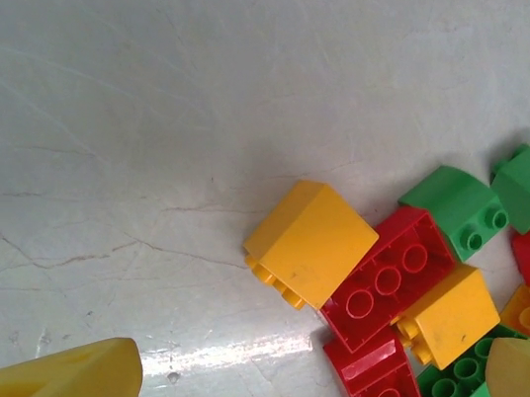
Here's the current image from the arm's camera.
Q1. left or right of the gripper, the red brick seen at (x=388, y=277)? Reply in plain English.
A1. Easy: right.

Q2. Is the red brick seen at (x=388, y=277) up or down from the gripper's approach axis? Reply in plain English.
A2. Shift down.

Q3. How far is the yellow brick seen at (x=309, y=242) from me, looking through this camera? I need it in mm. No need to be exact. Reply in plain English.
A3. 143 mm.

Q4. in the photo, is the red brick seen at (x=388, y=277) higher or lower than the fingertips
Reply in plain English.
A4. The red brick seen at (x=388, y=277) is higher in the photo.

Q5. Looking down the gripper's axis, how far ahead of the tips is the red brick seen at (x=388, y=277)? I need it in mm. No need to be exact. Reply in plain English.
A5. It's 76 mm.

